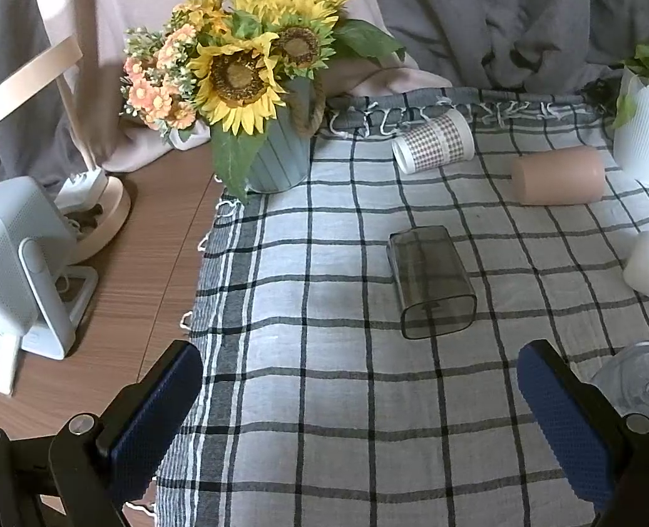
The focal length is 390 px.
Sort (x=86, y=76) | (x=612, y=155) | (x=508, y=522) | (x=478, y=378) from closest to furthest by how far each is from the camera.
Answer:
(x=508, y=522), (x=478, y=378), (x=612, y=155), (x=86, y=76)

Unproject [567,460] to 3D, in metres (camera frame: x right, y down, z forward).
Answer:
(0.056, 0.049, 0.070)

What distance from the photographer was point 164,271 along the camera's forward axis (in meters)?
0.457

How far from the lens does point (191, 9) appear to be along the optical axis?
1.029 feet

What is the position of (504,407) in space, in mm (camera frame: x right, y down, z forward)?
(148, 124, 283)

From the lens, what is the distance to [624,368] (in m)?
0.167

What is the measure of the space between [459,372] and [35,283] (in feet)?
1.431

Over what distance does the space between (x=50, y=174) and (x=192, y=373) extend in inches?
31.44

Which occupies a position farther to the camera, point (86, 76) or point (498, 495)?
point (86, 76)

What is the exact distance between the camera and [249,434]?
1.014 feet

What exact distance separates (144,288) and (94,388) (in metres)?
0.142

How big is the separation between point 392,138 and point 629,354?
46.1cm

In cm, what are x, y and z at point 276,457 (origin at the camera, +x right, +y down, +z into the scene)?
(-4.2, 16.3, 29.2)

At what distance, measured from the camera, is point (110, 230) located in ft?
1.662

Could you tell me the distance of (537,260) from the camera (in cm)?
36.8

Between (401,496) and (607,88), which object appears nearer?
(401,496)

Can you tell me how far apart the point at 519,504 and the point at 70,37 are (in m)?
0.690

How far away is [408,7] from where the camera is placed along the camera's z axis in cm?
48.3

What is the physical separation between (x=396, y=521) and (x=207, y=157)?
58.5 centimetres

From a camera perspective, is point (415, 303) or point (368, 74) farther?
point (368, 74)

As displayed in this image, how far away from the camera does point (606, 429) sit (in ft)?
0.201

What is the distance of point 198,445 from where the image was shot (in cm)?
30.6

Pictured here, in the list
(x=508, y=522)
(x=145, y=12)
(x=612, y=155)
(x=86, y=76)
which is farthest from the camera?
(x=86, y=76)
